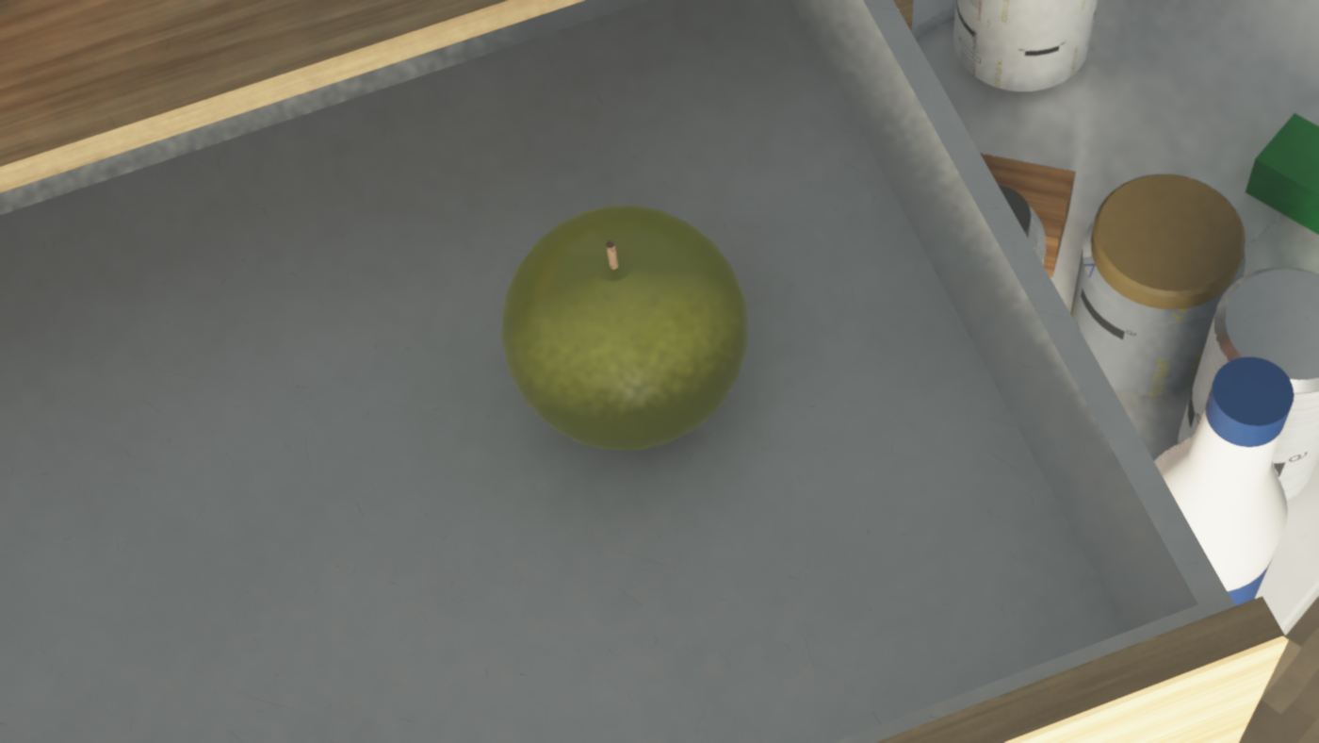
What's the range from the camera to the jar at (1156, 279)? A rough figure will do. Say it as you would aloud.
Ninety-four centimetres
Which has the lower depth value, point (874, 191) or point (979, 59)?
Point (874, 191)
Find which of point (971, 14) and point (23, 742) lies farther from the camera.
Point (971, 14)
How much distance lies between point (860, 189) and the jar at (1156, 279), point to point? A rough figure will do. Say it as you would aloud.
Thirty-five centimetres
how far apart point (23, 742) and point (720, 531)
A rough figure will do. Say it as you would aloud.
Twenty centimetres
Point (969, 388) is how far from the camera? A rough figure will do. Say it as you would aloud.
Fifty-nine centimetres
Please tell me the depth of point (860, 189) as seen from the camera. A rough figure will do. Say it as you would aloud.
Sixty-three centimetres
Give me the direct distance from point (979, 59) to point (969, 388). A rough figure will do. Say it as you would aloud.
Fifty-five centimetres
